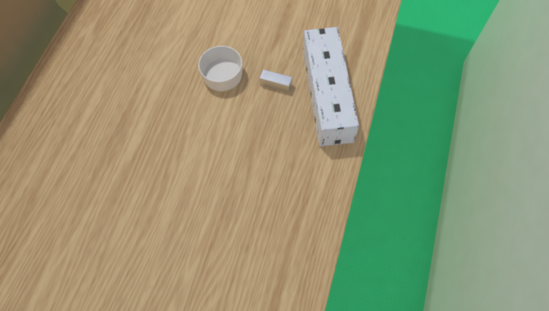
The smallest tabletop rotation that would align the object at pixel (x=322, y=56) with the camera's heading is 4°.
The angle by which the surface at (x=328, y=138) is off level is 90°.
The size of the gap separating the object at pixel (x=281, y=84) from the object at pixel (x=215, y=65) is 3.6 centimetres.
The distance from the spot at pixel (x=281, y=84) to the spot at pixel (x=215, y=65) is 14.2 centimetres.
